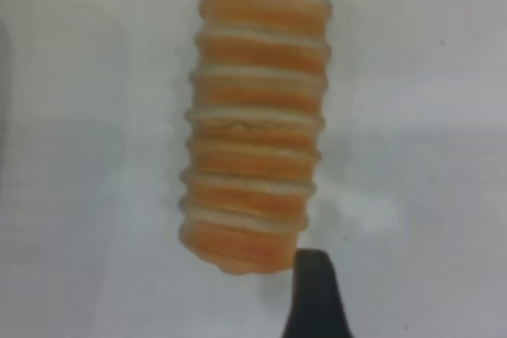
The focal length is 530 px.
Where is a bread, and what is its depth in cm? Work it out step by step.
Location: (258, 78)
Endpoints: (190, 110), (323, 122)
Apparent size = sqrt((323 - 190)**2 + (122 - 110)**2) = 134 px
Physical size ~ 6.2 cm
Distance = focal length * physical size / apparent size = 530 * 6.2 / 134 = 24.5 cm
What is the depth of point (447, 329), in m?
0.252
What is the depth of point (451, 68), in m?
0.260
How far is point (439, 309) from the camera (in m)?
0.253
